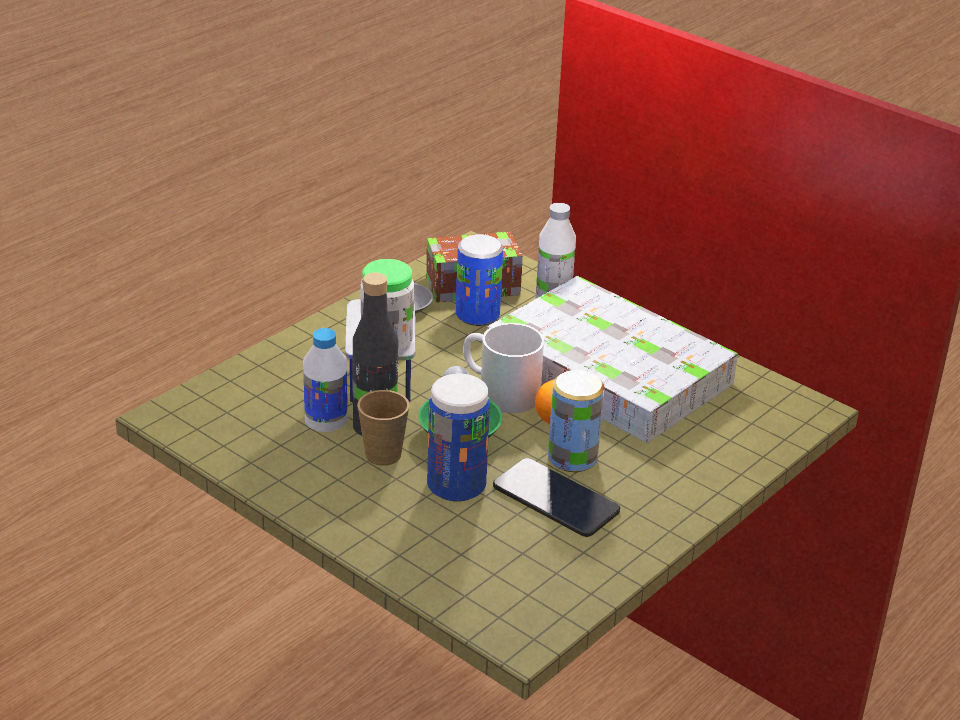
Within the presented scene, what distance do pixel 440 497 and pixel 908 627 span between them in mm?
1430

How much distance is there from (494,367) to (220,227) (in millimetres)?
2275

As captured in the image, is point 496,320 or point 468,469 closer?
point 468,469

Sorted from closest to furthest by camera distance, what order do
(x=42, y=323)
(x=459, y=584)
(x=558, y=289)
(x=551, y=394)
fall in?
(x=459, y=584)
(x=551, y=394)
(x=558, y=289)
(x=42, y=323)

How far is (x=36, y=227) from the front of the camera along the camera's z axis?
433.3cm

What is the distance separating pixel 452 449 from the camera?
205.0cm

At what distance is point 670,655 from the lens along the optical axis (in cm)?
309.2

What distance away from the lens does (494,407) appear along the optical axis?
2226mm

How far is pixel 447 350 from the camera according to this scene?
239.0cm

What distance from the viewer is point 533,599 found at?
1.955 meters

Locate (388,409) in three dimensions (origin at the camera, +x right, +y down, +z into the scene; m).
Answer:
(-0.120, 0.065, 2.170)

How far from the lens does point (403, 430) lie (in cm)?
214.0

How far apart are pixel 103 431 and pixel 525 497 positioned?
1.743 meters

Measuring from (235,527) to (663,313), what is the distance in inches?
42.10

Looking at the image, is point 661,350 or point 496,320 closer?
point 661,350

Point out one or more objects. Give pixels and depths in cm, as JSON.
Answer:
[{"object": "mug", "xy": [509, 364], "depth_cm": 222.2}, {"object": "box", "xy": [627, 355], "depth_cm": 229.9}]

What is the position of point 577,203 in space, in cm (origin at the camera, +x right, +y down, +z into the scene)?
(16.6, -26.6, 281.7)

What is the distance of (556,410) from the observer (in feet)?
6.955
